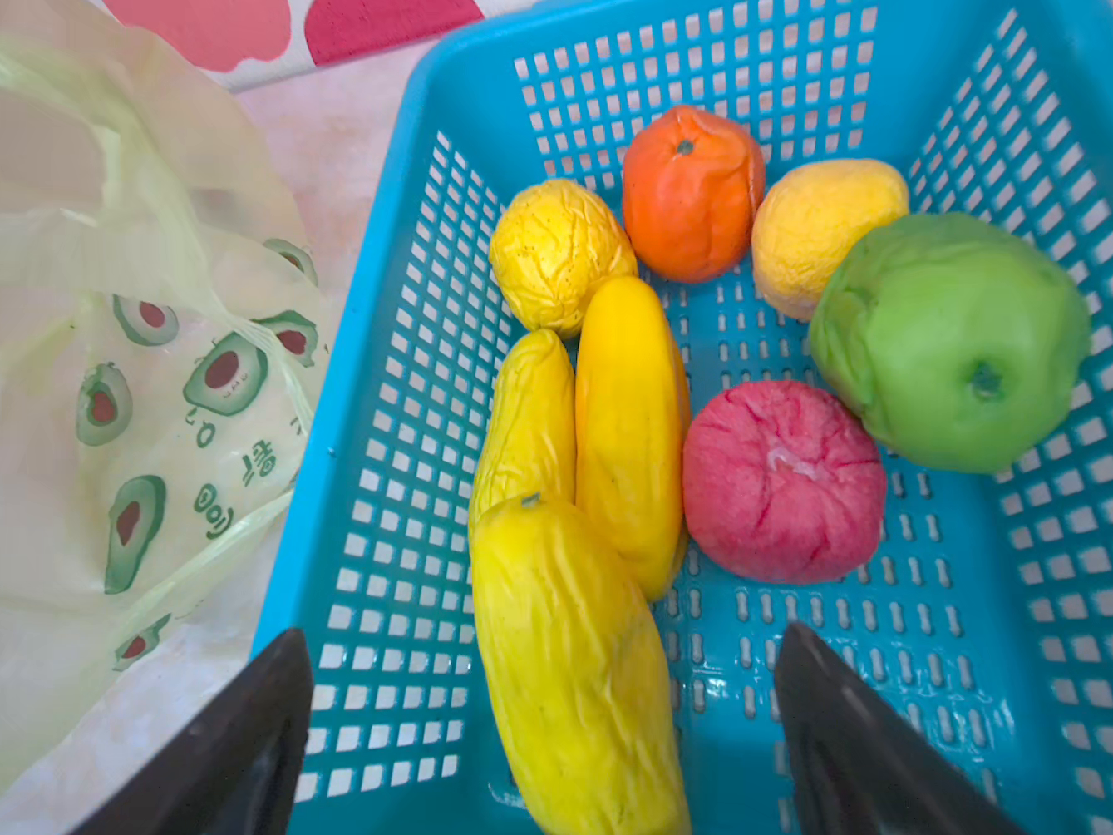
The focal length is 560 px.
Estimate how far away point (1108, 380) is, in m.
0.16
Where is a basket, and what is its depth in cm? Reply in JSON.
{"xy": [1083, 615], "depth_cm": 16.8}
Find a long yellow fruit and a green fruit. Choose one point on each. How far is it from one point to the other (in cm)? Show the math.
Long yellow fruit: pixel (568, 636), depth ≈ 17.9 cm
Green fruit: pixel (950, 331), depth ≈ 15.3 cm
Difference across the image ≈ 13.8 cm
Depth difference = 17.9 − 15.3 = 2.6 cm
Straight-line distance = √(difference across the image² + depth difference²) = √(13.8² + 2.6²) = 14.0 cm
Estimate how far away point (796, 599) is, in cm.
22.4
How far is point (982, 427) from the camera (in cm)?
15.2
